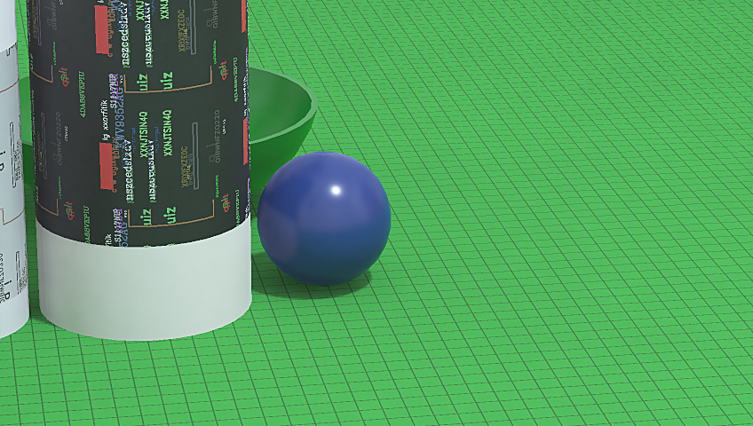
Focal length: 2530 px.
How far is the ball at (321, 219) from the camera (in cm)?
104.6
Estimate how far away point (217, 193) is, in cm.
100.5
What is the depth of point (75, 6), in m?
0.97
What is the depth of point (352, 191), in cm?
104.2
